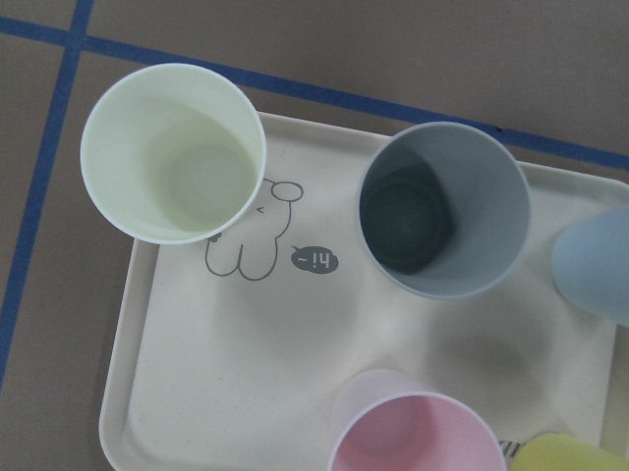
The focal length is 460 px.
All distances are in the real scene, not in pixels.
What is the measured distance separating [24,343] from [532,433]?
30.8cm

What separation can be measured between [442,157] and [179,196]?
0.150 meters

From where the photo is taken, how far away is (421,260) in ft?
0.891

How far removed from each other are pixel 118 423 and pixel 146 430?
0.016 m

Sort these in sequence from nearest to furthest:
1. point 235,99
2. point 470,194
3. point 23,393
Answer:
point 235,99, point 470,194, point 23,393

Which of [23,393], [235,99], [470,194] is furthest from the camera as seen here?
[23,393]

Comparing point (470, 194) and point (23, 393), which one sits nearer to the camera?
point (470, 194)

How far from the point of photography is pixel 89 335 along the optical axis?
0.267 metres

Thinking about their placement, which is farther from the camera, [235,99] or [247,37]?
[247,37]

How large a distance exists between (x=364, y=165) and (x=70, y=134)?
17.7 cm

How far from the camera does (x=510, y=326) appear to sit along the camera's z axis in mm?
279

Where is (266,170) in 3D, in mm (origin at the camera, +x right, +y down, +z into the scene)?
(-29, -41, 275)

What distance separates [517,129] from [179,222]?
0.701 ft

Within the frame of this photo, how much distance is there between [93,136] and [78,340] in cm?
13.6

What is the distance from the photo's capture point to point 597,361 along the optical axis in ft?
0.918

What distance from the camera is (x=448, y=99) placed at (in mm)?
285

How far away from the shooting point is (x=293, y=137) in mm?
276

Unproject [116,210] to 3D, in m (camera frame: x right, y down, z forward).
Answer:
(-0.084, -0.012, 0.193)

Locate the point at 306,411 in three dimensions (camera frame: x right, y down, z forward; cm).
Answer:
(-0.5, 10.3, 27.2)

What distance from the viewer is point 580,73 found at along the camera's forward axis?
0.291 m

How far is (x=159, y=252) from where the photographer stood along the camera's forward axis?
27.0cm

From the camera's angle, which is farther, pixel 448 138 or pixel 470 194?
pixel 470 194

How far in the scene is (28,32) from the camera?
0.898 ft
